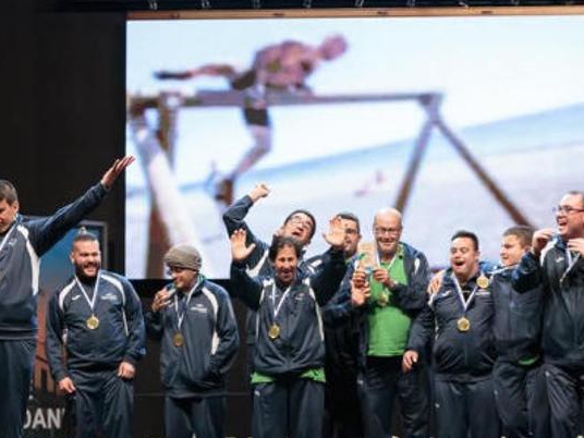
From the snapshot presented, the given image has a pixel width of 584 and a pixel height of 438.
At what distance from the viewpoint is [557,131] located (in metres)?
11.5

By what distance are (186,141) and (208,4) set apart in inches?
47.1

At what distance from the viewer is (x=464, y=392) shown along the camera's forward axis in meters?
7.36

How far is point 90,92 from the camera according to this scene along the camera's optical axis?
11800 millimetres

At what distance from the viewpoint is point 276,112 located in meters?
11.7

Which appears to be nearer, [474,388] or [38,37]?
[474,388]

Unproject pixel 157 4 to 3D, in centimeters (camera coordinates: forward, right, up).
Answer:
(1166, -116, 185)

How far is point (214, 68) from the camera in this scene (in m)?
11.7

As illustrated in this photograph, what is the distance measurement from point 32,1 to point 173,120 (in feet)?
5.28

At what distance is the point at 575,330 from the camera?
21.5 feet

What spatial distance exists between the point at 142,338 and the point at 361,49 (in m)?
4.50

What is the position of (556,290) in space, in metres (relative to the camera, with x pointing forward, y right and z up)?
(6.70, 1.33, -0.36)

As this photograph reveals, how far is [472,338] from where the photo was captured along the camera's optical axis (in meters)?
7.35

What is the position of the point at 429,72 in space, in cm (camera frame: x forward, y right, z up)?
(1168, 120, 127)

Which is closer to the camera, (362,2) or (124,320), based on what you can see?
(124,320)

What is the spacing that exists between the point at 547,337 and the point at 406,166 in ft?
16.6

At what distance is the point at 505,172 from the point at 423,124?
820 mm

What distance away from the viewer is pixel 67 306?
7.93m

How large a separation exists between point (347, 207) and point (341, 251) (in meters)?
4.78

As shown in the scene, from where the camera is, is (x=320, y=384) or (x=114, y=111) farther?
(x=114, y=111)

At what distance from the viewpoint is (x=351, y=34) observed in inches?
460
